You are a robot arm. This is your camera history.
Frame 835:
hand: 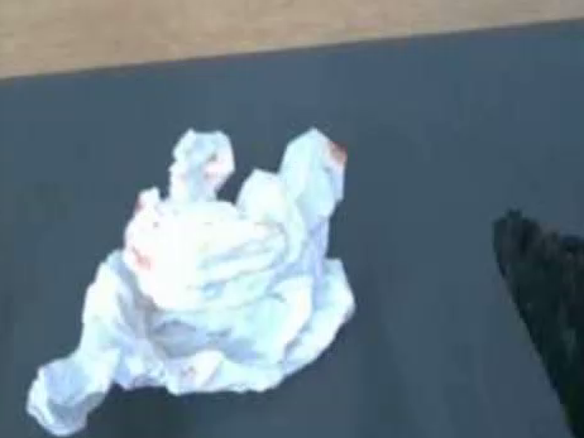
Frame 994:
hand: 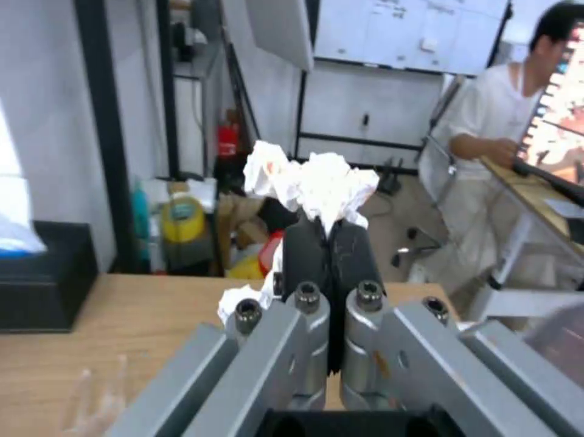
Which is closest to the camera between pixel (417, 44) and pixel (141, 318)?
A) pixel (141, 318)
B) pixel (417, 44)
A
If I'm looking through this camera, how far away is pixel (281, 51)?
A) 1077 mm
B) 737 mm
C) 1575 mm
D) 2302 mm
C
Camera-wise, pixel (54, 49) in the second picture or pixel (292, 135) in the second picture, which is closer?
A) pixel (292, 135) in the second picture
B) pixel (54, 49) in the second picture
B
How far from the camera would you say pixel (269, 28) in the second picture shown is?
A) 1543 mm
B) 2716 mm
A
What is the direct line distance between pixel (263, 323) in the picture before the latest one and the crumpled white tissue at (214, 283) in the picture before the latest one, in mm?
16 mm.
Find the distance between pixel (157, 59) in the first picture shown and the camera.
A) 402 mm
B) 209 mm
B
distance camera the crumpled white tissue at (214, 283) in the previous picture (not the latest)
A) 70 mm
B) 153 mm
B
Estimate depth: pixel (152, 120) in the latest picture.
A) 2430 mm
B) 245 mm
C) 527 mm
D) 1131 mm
D
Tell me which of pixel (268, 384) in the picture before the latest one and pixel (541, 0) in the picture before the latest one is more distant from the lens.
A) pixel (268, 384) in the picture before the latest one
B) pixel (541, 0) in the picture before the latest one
B
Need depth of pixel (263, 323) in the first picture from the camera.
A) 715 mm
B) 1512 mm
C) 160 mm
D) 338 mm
C
